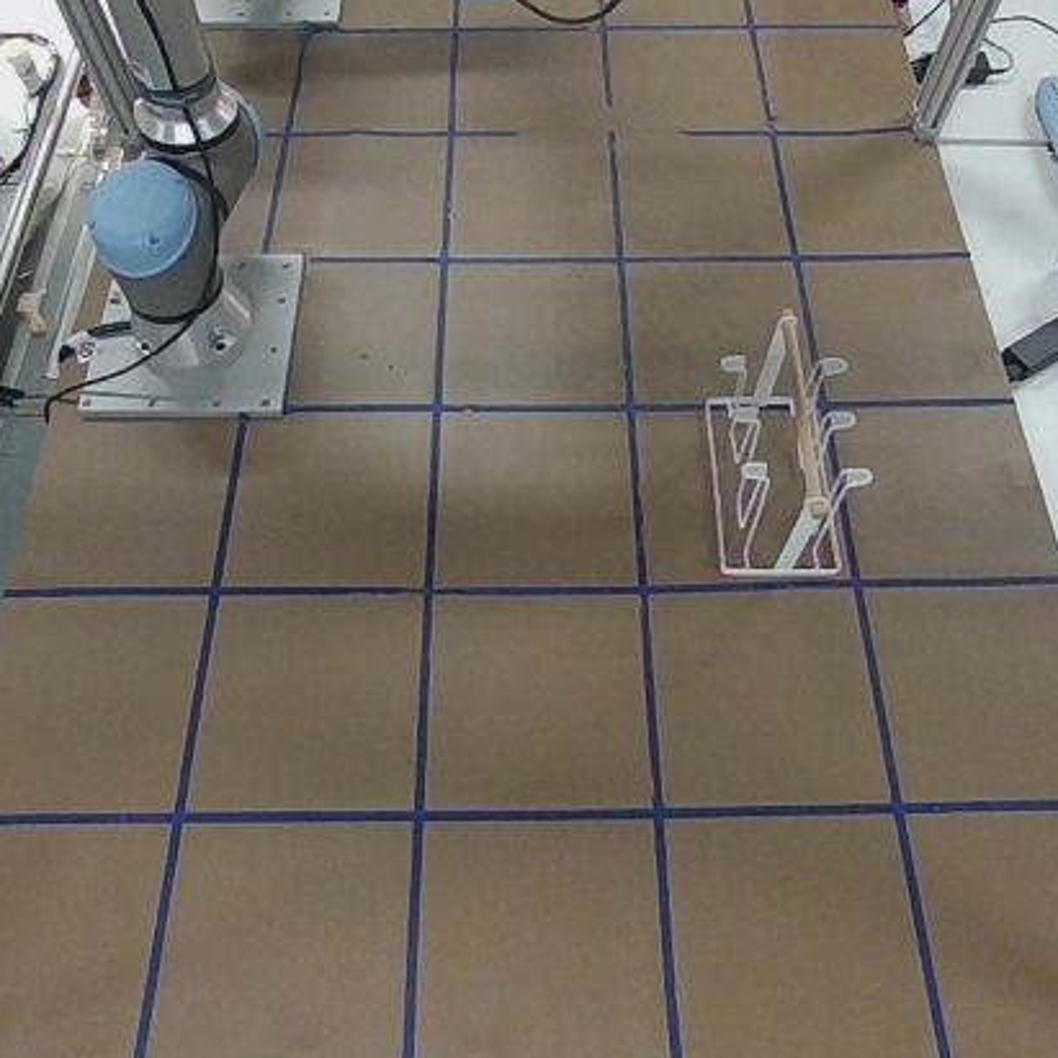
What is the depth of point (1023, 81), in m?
1.584
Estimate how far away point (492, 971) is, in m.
0.878
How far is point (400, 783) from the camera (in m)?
0.961
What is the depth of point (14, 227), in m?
2.207
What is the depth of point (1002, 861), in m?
0.920
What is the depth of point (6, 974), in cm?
87.6
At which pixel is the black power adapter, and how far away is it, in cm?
(1028, 353), 128.5 cm
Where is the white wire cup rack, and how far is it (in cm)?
(776, 498), 111.4 cm
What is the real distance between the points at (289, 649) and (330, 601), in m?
0.068
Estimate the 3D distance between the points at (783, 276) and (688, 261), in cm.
12.9
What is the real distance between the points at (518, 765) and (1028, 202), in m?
1.149
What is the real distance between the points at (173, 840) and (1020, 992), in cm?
81.0
